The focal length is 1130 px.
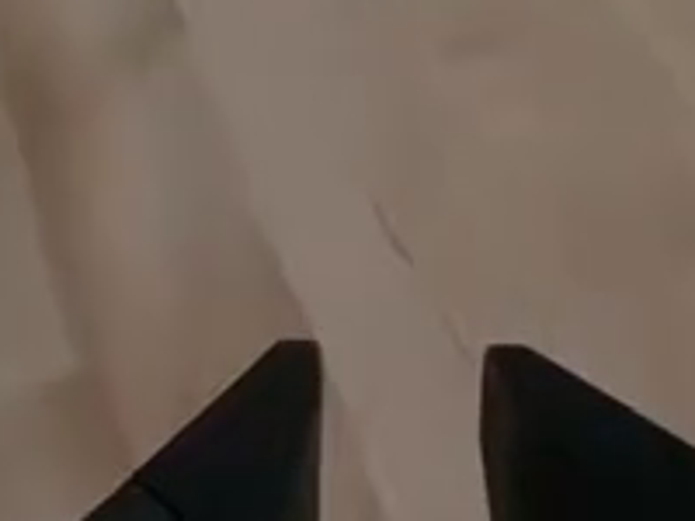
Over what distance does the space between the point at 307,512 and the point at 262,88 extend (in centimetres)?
20.0

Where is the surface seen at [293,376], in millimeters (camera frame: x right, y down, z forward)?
(-5, 10, 96)

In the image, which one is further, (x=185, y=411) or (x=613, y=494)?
(x=185, y=411)

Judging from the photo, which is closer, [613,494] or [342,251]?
[613,494]

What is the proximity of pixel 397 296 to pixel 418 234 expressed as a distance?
0.051ft

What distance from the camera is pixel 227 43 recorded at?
11.15 inches

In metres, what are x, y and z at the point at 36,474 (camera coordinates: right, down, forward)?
(-0.068, 0.047, 0.246)

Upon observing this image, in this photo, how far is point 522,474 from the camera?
0.304 ft

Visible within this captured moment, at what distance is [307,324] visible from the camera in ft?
0.819

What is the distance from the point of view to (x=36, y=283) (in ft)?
0.869

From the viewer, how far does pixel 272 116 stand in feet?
0.893

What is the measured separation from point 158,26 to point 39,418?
10.5cm

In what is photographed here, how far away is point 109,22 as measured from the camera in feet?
0.958

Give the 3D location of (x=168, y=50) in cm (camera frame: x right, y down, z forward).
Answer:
(-4.6, -5.4, 28.5)

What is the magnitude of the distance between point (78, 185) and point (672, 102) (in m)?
0.142

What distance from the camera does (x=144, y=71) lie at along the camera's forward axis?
0.284 m

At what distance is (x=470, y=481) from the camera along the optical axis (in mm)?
230

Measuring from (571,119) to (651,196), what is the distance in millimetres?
26

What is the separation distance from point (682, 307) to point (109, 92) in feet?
0.486

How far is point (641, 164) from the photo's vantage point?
9.90 inches
